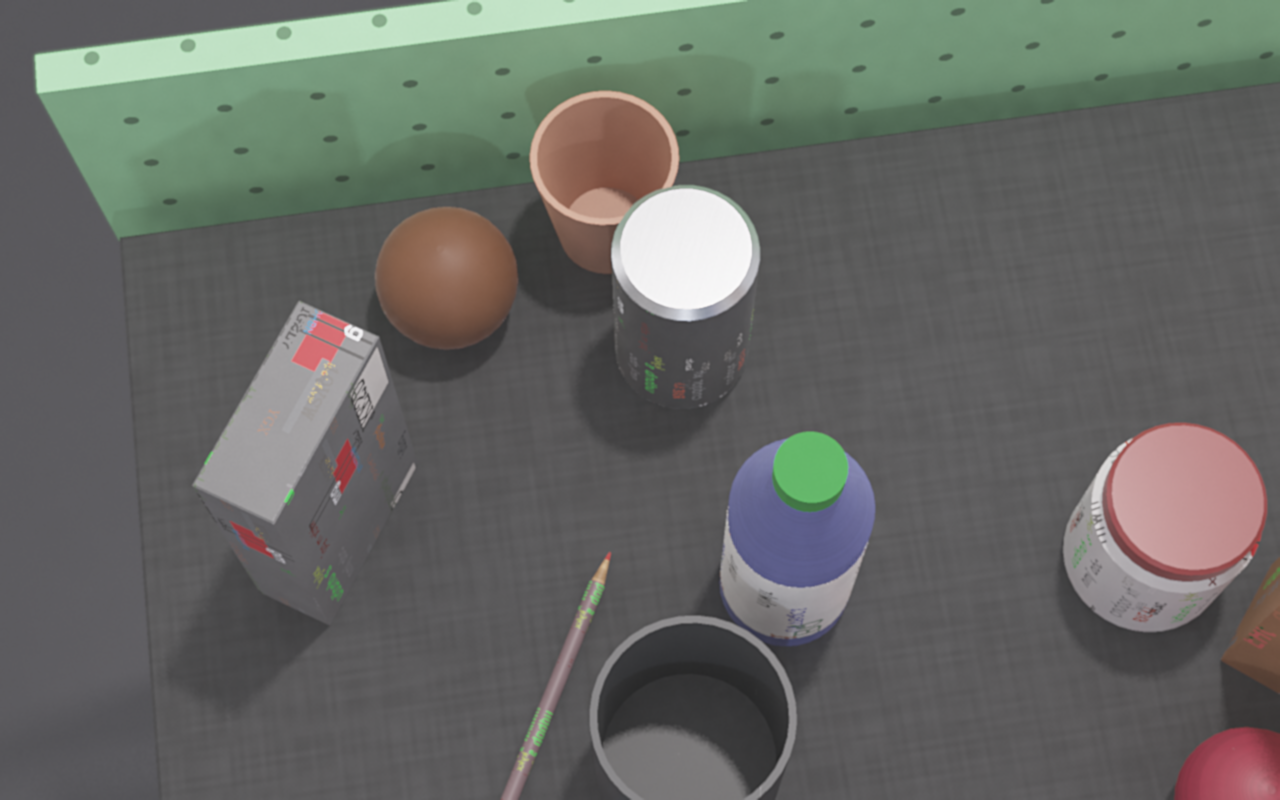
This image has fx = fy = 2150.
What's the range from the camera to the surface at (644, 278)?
95.2 centimetres, roughly.
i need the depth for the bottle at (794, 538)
Roughly 89.0 centimetres.
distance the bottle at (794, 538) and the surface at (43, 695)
Just about 122.3 centimetres.
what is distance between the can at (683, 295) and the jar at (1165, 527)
They're about 23.4 centimetres apart.
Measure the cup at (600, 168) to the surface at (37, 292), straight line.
Estimated: 113.7 centimetres.
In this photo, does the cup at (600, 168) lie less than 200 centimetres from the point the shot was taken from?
yes
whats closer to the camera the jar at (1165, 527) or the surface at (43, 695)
Pretty sure it's the jar at (1165, 527).
